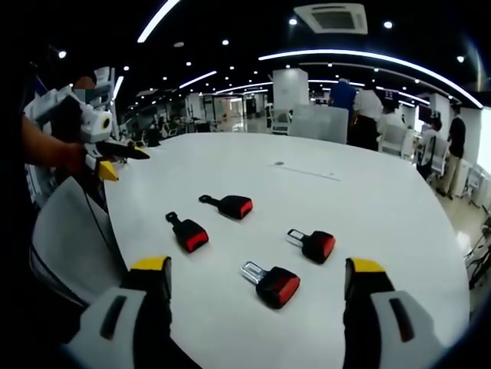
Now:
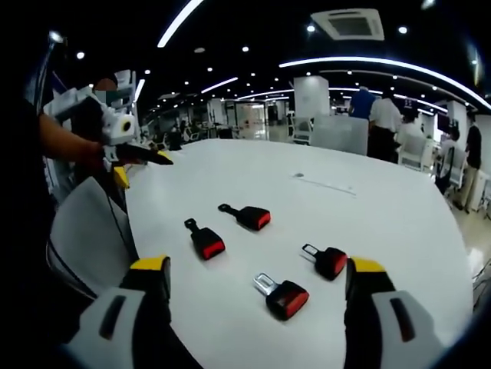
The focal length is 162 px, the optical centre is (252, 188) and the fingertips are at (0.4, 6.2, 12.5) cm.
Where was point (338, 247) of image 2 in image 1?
[325, 231]
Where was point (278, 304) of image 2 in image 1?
[270, 292]
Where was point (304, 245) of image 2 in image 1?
[290, 230]
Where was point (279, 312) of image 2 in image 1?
[271, 300]
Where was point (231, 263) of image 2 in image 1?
[215, 253]
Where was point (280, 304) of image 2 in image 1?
[271, 292]
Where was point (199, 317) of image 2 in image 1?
[188, 313]
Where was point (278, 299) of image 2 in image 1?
[268, 286]
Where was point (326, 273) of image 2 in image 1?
[315, 256]
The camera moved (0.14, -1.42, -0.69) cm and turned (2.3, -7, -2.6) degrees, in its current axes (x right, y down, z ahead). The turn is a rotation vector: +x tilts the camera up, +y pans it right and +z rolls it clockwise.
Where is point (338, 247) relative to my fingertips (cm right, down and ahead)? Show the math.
Match in image 1: (325, 231)
Lens distortion: too large to triangulate
Depth ≈ 27.8 cm
Right of the camera ≈ 17.5 cm
Down from the camera ≈ 12.1 cm
From the fingertips = (right, down, depth) - fingertips = (17.5, 12.1, 27.8) - (0.4, 6.2, 12.5) = (17.1, 5.9, 15.3) cm
Between the fingers? no
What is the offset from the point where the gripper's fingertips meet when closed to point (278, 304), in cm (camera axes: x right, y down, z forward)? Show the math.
Match in image 1: (270, 292)
Lens distortion: too large to triangulate
Depth ≈ 17.1 cm
Right of the camera ≈ 3.5 cm
Down from the camera ≈ 15.3 cm
From the fingertips = (right, down, depth) - fingertips = (3.5, 15.3, 17.1) - (0.4, 6.2, 12.5) = (3.1, 9.1, 4.6) cm
Between the fingers? no
